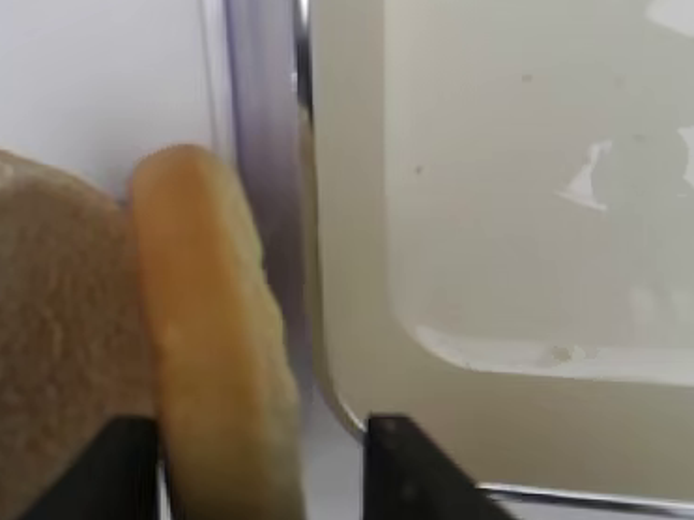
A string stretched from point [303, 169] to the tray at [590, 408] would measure 7.1 cm.
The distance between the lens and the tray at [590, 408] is 17.5 cm.
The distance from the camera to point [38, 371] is 14.3 cm.
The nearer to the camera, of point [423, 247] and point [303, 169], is point [303, 169].
